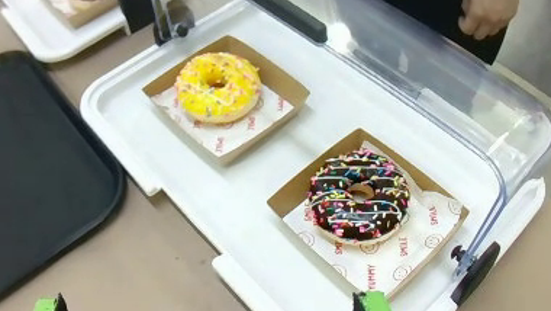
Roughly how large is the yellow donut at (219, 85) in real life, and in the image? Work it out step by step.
Actual size: about 9.1 cm
Edge pixels: (176, 87), (260, 87)
Size in pixels = 260 - 176 = 84 px
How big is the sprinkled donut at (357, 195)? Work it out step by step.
Actual size: about 9.1 cm
Edge pixels: (309, 196), (409, 196)
Size in pixels = 409 - 309 = 100 px
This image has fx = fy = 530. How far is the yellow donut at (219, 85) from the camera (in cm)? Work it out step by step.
Depth = focal length * actual size / size in pixels = 530 * 9.1 / 84 = 57.4 cm
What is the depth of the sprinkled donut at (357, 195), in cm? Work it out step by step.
Depth = focal length * actual size / size in pixels = 530 * 9.1 / 100 = 48.2 cm
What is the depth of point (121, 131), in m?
0.576
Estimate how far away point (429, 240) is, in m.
0.445
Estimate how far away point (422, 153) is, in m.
0.516
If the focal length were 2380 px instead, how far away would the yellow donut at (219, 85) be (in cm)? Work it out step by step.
Depth = focal length * actual size / size in pixels = 2380 * 9.1 / 84 = 257.8 cm
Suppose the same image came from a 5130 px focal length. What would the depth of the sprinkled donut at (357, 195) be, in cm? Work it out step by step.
Depth = focal length * actual size / size in pixels = 5130 * 9.1 / 100 = 466.8 cm
